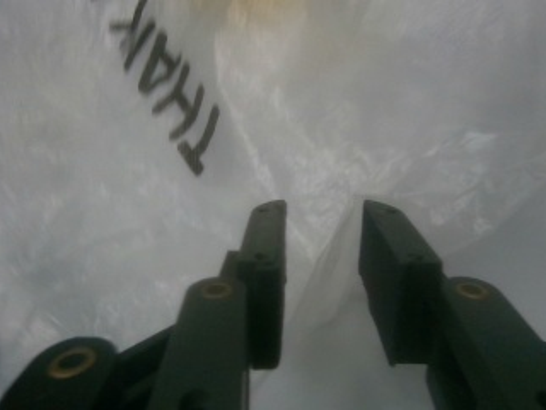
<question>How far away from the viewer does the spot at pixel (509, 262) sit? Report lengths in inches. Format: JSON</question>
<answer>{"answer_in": 4.4}</answer>
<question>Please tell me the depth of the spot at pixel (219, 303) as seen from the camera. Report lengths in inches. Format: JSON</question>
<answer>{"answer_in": 2.7}</answer>
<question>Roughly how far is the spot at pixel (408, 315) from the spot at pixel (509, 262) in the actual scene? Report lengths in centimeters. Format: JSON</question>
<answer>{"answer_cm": 6.1}</answer>
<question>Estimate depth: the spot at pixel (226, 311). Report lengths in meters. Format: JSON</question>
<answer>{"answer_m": 0.065}</answer>
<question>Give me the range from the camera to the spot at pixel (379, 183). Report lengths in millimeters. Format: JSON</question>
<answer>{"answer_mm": 127}</answer>
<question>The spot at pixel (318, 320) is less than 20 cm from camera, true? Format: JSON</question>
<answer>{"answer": true}</answer>
